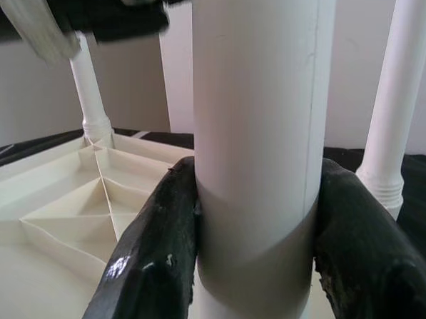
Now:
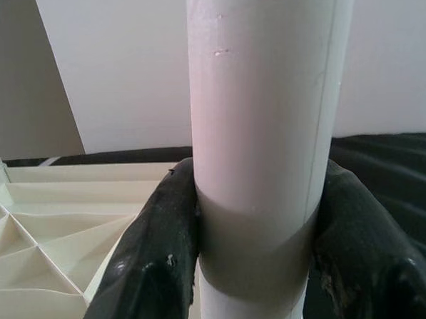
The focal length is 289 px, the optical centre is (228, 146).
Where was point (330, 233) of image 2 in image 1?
on the gripper
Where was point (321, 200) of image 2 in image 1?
on the gripper
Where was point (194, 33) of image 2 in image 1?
moved
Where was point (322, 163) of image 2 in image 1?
on the gripper
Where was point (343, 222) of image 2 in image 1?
on the gripper
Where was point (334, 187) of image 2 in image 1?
on the gripper
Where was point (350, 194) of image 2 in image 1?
on the gripper
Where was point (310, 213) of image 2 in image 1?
on the gripper
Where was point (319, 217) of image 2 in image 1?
on the gripper
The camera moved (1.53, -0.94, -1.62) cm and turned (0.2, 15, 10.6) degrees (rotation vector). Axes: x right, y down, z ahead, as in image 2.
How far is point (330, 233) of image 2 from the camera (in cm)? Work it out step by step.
Match in image 1: it moves with the camera, so can't triangulate
Estimated depth ≈ 6.3 cm
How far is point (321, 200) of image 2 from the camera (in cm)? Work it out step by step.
Match in image 1: it moves with the camera, so can't triangulate
Estimated depth ≈ 7.2 cm
